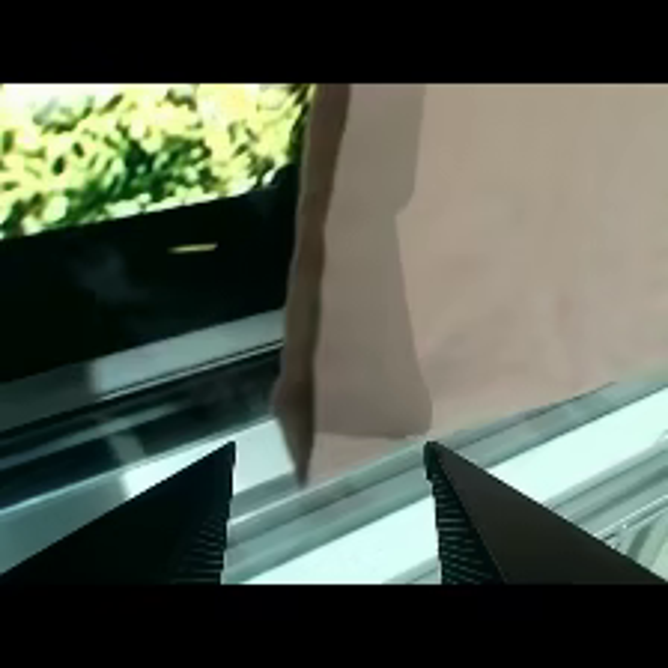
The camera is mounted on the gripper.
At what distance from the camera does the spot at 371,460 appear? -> 225mm
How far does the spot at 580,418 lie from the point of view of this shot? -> 275mm
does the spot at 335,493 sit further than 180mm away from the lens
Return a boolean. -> True
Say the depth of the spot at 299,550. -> 233mm
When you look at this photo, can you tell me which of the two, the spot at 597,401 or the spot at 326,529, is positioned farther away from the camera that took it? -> The spot at 597,401
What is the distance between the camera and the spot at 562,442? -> 278mm
